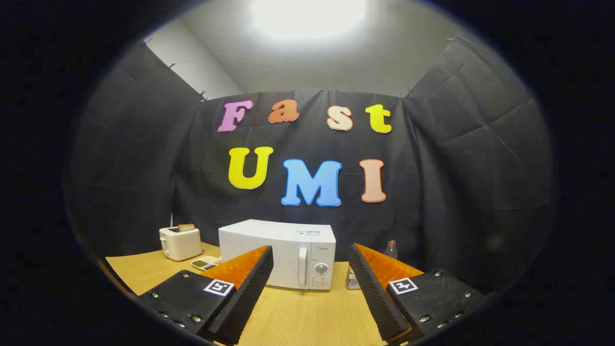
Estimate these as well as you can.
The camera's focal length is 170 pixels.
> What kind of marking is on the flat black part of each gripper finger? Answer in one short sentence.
Each one has a square black-and-white marker tag.
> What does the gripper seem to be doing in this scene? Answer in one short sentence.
The open, empty gripper seems to be facing or approaching the microwave.
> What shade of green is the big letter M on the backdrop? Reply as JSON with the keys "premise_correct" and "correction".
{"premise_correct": false, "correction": "The letter M is blue, not green."}
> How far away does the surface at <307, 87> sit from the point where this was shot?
About 2.331 m.
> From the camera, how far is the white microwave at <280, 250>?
About 0.437 m.
